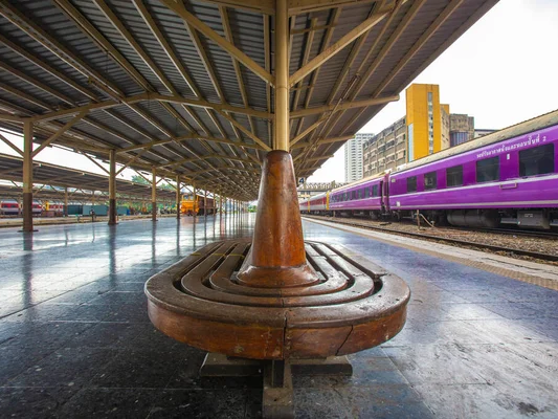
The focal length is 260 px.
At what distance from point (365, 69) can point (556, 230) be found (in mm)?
8256

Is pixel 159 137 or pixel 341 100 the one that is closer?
pixel 341 100

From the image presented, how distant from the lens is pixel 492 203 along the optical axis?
27.4 feet

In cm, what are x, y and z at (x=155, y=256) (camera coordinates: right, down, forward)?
(-225, 85, 476)

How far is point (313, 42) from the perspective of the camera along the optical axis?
264 inches

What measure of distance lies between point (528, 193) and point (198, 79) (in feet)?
34.0

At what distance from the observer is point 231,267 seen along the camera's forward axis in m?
1.77

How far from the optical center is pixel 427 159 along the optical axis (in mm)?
11679

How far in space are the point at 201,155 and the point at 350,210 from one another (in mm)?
13051

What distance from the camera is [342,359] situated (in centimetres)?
147

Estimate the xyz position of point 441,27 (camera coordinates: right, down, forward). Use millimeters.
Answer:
(4217, -4716, 6757)

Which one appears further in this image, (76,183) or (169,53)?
(76,183)

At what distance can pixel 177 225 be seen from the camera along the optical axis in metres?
13.9

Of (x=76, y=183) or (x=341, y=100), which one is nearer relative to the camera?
(x=341, y=100)

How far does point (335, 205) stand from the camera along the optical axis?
26293 millimetres

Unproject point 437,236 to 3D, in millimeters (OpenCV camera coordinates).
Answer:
(4941, 838, 8125)

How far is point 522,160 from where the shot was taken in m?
7.42

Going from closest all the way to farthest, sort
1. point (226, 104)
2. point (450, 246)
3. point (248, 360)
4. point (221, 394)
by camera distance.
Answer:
point (221, 394), point (248, 360), point (450, 246), point (226, 104)

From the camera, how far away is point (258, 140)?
37.2 ft

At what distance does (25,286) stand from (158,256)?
6.46 ft

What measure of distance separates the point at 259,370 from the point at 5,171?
28542 mm

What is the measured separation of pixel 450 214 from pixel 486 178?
260cm

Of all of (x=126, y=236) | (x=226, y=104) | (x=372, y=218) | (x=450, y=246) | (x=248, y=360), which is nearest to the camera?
(x=248, y=360)
